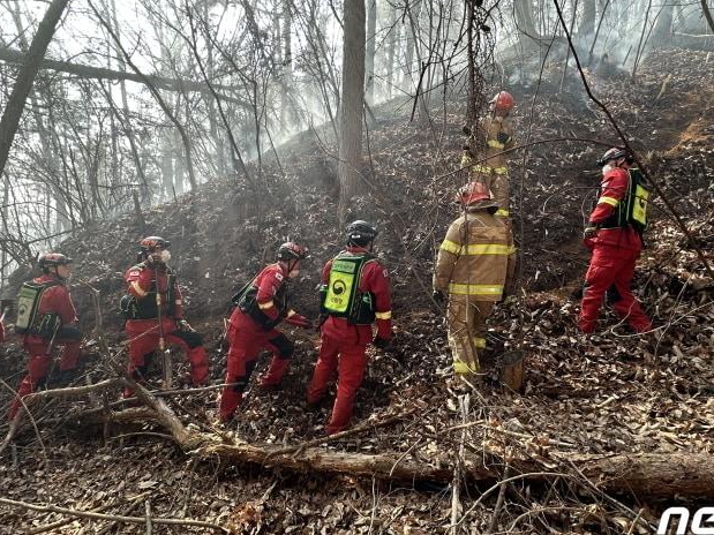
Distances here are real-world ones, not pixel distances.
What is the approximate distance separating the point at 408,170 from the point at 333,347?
201 inches

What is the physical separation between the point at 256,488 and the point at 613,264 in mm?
4523

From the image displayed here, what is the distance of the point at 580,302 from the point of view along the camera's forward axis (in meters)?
5.30

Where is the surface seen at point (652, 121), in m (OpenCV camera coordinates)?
(6.68, -3.29, 8.98)

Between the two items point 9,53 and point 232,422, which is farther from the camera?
point 9,53

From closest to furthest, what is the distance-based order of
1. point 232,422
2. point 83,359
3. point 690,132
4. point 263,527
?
point 263,527 < point 232,422 < point 83,359 < point 690,132

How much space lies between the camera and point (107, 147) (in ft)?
39.1

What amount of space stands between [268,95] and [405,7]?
33.4 feet

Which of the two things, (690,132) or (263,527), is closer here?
(263,527)

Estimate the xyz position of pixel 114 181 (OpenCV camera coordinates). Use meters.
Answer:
(-6.71, -2.37, 11.05)

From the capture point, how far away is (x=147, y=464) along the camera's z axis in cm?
413

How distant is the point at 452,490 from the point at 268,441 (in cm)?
239

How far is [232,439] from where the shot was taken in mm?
3885

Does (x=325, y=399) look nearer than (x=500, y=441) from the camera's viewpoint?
No

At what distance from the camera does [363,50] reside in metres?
7.34

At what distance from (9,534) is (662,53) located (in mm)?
19762

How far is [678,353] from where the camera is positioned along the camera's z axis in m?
4.21

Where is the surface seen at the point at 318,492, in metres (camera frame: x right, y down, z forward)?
(-0.33, 1.96, 3.40)

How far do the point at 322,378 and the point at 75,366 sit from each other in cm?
463

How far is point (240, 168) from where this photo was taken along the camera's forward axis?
967 cm

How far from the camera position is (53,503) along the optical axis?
12.7ft

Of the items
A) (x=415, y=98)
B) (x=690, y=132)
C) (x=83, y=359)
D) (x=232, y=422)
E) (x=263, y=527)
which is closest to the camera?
(x=415, y=98)

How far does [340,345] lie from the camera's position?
4.65m
